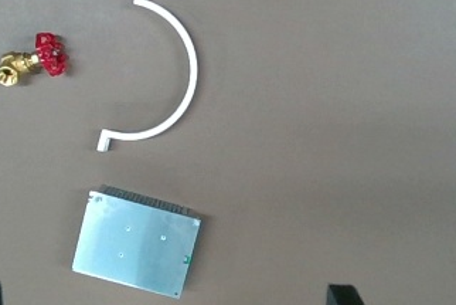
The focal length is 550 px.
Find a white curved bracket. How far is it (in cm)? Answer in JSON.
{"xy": [106, 135], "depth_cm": 62.9}
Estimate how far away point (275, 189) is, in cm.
65.5
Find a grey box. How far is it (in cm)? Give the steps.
Pixel: (135, 241)
Opposite edges: (82, 226), (191, 255)
Span in pixels = sqrt((191 - 82)**2 + (255 - 226)**2) = 113 px
Real span ~ 13.0 cm
Distance from the camera = focal length * real span / span in pixels = 550 * 13.0 / 113 = 63.3 cm
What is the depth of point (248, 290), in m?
0.667
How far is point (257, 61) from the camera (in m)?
0.640
